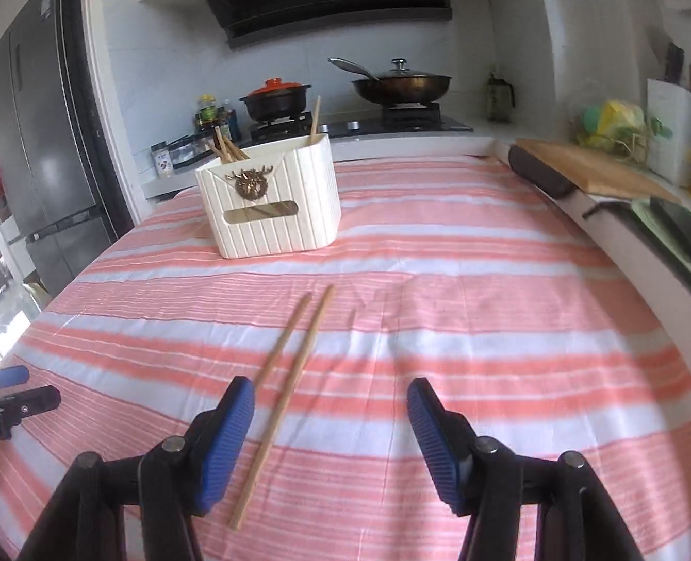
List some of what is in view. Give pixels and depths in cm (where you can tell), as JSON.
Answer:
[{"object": "grey fridge", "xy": [41, 147]}, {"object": "black pot", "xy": [276, 98], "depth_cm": 88.3}, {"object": "cream utensil box", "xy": [273, 204], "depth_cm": 35.5}, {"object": "pink-and-white striped tablecloth", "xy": [438, 353], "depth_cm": 22.3}, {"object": "wooden cutting board", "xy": [587, 168], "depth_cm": 35.5}, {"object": "lidded pan", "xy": [401, 82], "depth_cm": 77.0}]

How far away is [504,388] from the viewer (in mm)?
187

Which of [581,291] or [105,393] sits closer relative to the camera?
[105,393]

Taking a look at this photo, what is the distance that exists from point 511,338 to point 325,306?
16.3 centimetres

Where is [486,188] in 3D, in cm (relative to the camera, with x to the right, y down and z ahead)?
(24.7, -16.4, 50.2)

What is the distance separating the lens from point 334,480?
153mm

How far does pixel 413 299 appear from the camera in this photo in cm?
27.8

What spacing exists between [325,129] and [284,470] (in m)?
0.873

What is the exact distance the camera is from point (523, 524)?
0.110 meters

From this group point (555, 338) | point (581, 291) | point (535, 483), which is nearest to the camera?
point (535, 483)

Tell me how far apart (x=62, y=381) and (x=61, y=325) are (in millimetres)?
148

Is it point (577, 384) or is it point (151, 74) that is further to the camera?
point (151, 74)

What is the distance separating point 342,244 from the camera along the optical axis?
1.249 feet

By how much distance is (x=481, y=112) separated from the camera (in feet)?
3.577

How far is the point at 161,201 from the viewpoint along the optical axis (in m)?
0.879

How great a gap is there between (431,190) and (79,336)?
1.870 ft

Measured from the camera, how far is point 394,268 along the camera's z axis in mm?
325

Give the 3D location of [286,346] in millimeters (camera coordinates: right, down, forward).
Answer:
(-47, 54, 250)
